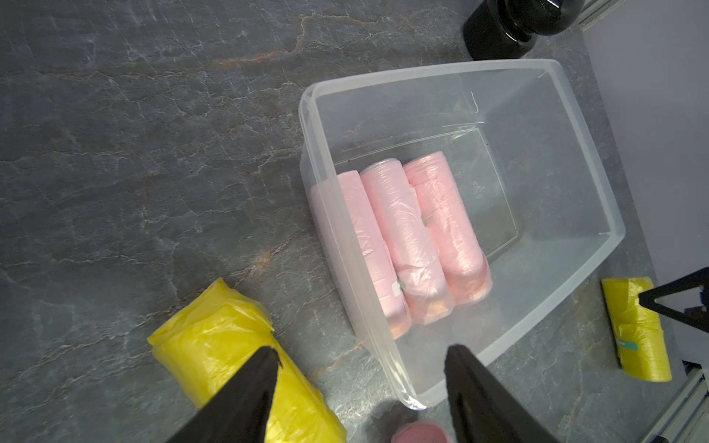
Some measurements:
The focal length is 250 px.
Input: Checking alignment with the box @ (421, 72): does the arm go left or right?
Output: right
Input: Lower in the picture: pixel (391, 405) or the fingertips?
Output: pixel (391, 405)
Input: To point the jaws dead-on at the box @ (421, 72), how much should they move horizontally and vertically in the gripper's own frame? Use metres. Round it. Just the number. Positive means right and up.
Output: (0.05, 0.09)
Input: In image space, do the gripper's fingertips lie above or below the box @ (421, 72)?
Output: below
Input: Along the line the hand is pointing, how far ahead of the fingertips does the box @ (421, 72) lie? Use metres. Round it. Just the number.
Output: 0.15
